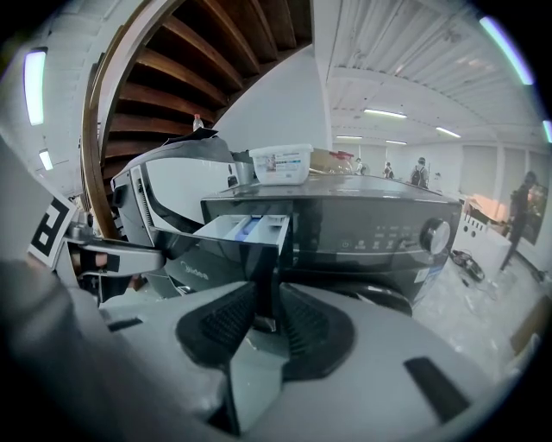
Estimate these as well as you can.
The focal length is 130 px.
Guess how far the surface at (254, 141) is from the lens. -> 1.40 m
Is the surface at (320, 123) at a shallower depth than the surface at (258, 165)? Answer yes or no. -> no
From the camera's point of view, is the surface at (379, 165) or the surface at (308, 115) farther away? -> the surface at (379, 165)
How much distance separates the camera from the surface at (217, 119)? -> 1.31 m
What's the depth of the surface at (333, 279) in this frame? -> 0.21 m
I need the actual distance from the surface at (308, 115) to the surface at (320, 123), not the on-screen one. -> 0.16 m
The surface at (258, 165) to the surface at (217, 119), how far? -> 1.59 m
